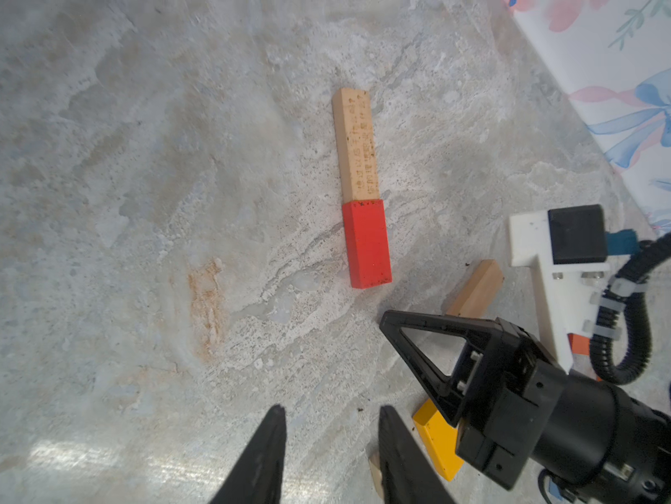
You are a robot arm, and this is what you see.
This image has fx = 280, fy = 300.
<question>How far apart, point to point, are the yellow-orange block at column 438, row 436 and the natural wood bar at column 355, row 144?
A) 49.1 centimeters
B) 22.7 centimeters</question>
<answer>B</answer>
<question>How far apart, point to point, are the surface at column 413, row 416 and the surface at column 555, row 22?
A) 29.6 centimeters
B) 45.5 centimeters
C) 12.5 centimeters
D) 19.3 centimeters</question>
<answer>B</answer>
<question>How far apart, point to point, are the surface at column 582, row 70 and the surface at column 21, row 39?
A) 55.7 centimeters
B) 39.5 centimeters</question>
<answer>A</answer>
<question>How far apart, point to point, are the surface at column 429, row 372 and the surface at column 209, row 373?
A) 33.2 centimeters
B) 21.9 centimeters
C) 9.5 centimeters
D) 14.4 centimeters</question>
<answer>D</answer>
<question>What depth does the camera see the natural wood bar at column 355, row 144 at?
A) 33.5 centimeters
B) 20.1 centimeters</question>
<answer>B</answer>
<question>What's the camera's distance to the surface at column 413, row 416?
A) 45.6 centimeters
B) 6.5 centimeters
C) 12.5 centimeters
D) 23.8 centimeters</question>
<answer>D</answer>
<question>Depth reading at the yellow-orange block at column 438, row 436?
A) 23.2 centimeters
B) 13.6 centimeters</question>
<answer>A</answer>
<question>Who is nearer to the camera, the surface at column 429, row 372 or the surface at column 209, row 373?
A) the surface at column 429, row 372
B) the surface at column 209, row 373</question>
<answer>B</answer>
